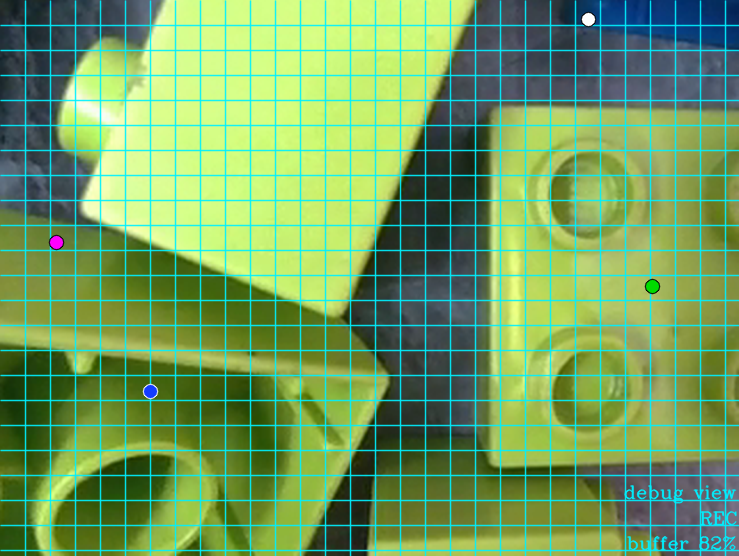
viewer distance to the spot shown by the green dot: 0.075 m
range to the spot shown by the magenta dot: 0.073 m
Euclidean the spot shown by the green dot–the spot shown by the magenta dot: 0.048 m
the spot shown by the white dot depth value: 0.089 m
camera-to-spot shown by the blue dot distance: 0.074 m
